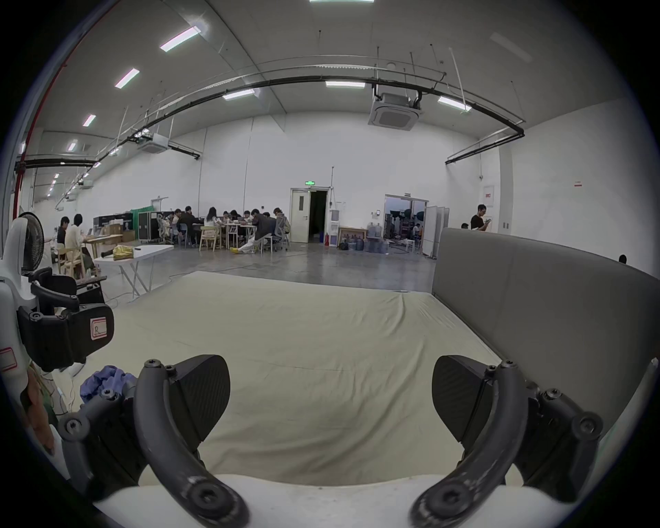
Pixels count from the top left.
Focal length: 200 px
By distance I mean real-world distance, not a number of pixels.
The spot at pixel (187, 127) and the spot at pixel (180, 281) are 939 cm apart.
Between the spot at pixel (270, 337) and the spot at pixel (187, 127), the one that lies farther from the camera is the spot at pixel (187, 127).
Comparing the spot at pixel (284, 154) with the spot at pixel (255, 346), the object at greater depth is the spot at pixel (284, 154).
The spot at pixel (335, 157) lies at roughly 648 cm from the camera.
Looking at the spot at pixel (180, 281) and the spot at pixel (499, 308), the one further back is the spot at pixel (180, 281).
